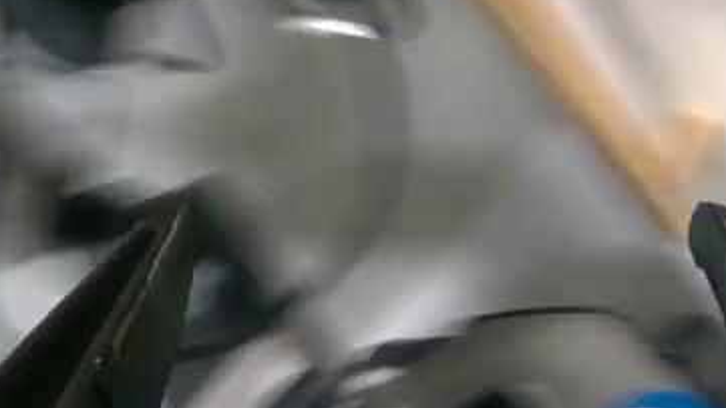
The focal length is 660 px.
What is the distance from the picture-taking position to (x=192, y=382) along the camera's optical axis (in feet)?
1.592

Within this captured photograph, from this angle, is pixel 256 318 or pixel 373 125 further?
pixel 373 125

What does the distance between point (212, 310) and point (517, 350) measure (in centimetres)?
27.0

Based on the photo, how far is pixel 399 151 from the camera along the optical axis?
0.828 meters

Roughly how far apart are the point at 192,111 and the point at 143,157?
0.222 ft

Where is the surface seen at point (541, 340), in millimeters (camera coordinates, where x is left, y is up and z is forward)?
(-158, -121, 568)

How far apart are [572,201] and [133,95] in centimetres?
56.1

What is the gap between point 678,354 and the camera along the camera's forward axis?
51.7 cm

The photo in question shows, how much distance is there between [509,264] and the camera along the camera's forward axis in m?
0.903

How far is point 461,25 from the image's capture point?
76.5 centimetres

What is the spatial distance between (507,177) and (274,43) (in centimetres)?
41.5

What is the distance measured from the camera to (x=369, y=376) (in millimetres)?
707

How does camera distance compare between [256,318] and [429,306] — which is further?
[429,306]

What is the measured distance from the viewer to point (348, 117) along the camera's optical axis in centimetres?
76.6

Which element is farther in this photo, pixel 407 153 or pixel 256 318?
pixel 407 153

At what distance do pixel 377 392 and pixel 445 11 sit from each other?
1.408 ft

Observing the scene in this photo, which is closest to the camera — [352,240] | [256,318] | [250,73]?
[256,318]

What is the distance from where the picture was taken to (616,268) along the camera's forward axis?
0.802 m

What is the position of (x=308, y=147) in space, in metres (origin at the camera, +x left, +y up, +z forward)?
(0.063, 0.064, 0.764)

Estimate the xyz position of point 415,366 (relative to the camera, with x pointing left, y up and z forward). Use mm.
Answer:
(-53, -167, 663)

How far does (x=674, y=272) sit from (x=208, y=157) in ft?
1.816

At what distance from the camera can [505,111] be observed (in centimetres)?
86.7

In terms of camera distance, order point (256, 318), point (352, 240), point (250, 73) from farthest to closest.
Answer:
point (352, 240), point (250, 73), point (256, 318)
